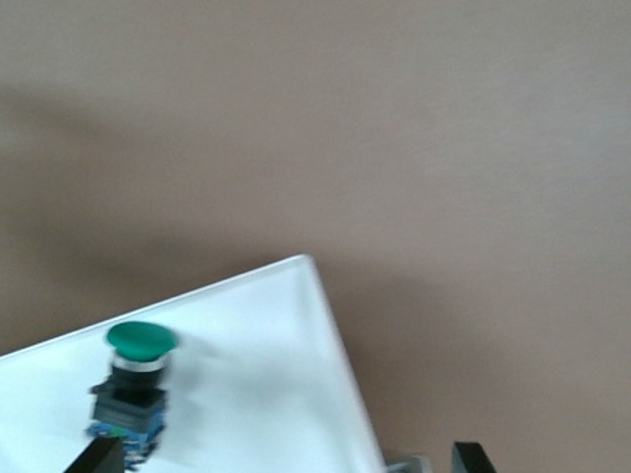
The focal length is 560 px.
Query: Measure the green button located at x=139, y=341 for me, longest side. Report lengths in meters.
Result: Probably 0.037m.
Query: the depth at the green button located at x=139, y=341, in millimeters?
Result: Close to 313mm.
